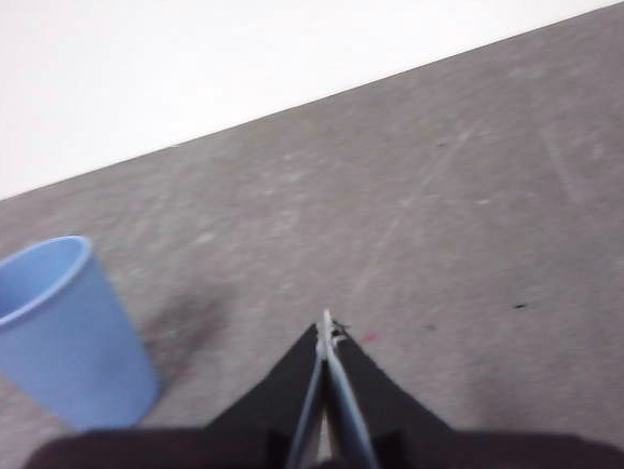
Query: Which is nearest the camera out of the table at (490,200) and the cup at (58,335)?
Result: the cup
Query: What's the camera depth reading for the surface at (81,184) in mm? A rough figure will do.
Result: 753 mm
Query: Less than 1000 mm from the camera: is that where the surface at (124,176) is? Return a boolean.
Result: true
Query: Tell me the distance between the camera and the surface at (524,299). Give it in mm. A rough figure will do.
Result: 282 mm
